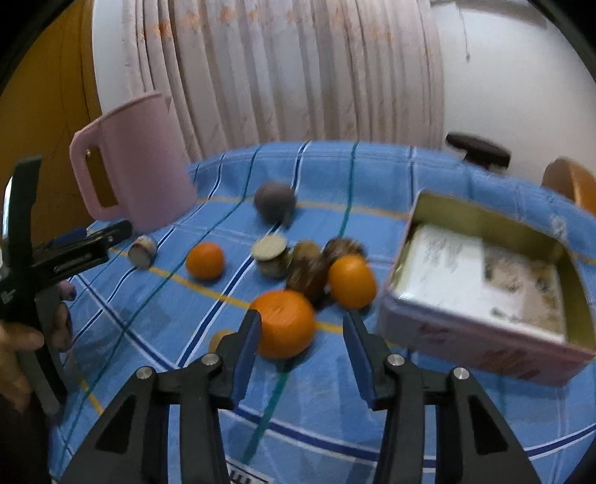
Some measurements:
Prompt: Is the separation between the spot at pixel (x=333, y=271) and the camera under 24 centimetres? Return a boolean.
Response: true

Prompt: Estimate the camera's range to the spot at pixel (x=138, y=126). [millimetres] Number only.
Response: 223

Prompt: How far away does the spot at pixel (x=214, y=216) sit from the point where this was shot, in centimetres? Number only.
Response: 30.3

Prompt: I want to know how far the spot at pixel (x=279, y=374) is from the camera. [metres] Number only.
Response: 0.135

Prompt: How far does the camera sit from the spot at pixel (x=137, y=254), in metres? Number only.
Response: 0.227

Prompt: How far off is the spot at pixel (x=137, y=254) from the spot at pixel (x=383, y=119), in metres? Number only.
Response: 1.621

